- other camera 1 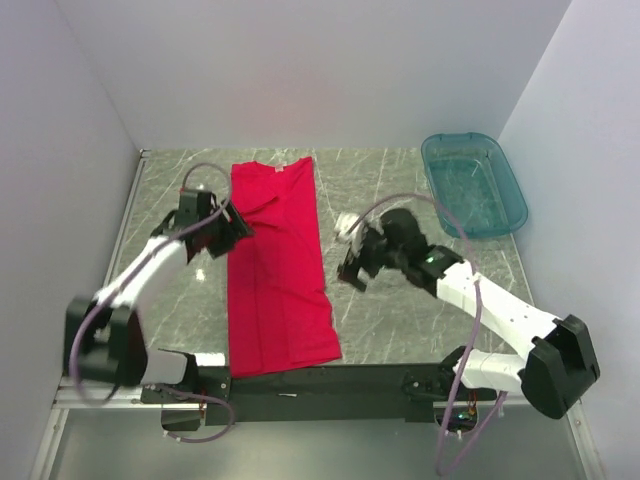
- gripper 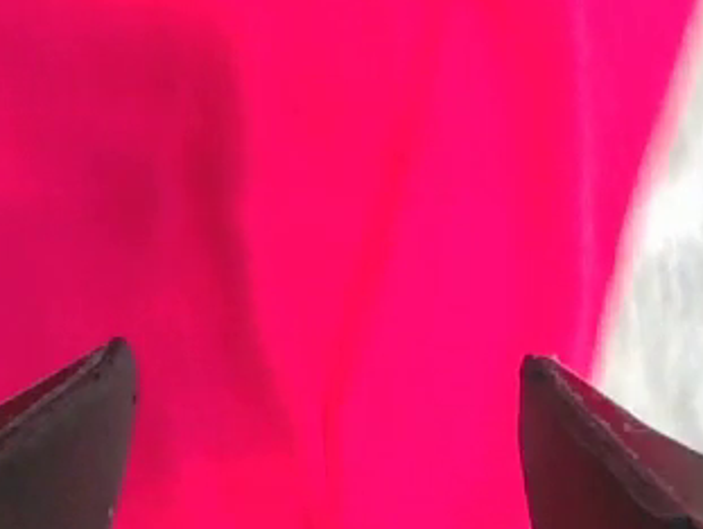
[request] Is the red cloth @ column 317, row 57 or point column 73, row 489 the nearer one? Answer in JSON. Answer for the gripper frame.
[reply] {"result": "point column 73, row 489"}
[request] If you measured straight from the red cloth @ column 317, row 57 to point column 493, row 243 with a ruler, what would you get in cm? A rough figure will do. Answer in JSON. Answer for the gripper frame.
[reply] {"result_cm": 9}
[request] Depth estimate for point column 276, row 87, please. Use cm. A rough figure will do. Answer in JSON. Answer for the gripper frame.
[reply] {"result_cm": 24}
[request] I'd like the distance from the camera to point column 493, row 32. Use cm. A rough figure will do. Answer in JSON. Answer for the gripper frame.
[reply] {"result_cm": 27}
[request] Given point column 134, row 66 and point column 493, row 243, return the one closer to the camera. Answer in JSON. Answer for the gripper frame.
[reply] {"result": "point column 134, row 66"}
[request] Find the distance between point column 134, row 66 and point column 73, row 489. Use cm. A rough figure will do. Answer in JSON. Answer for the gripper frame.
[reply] {"result_cm": 13}
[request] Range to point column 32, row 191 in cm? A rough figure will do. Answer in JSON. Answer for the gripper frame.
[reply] {"result_cm": 21}
